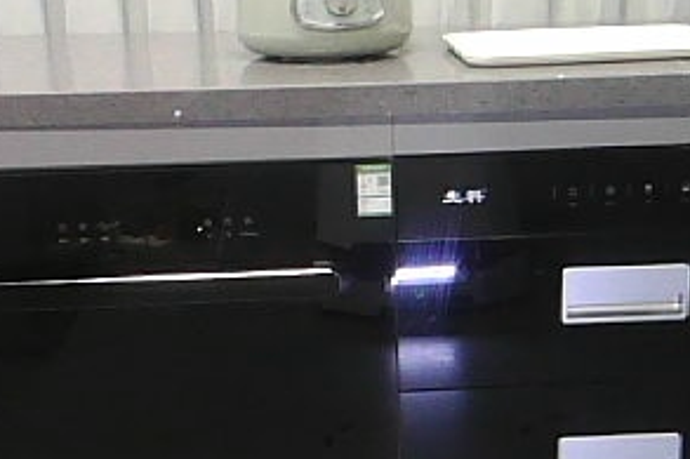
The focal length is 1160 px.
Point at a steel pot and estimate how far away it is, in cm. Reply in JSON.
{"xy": [312, 3], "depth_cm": 154.5}
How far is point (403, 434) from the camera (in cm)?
106.1
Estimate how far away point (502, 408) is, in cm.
150.3
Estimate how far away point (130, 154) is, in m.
1.364
